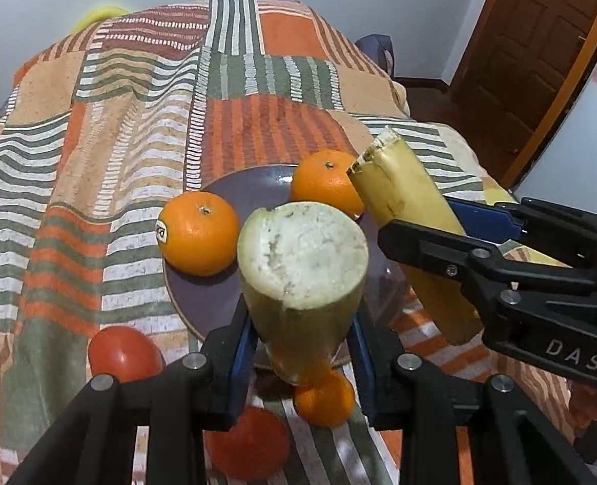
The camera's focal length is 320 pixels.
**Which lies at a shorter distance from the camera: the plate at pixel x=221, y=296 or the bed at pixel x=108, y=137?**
plate

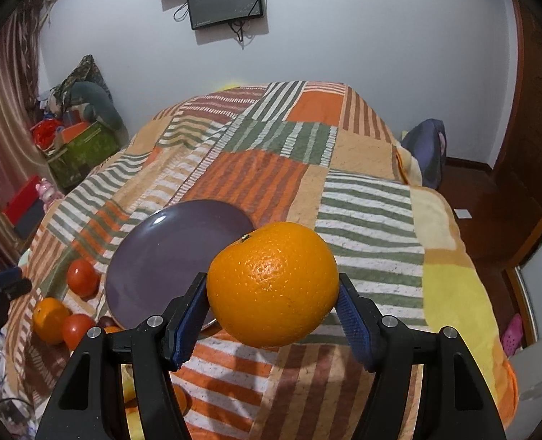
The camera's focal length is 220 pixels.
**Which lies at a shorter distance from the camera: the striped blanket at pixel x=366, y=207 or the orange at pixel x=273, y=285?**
orange

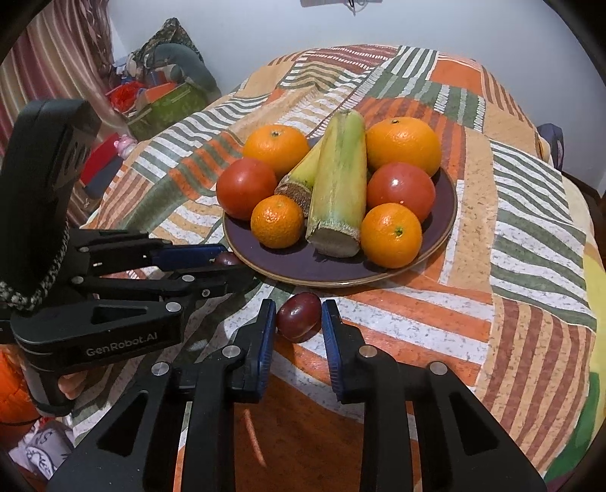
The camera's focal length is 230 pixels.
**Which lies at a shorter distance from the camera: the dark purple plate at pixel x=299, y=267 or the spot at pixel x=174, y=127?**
dark purple plate at pixel x=299, y=267

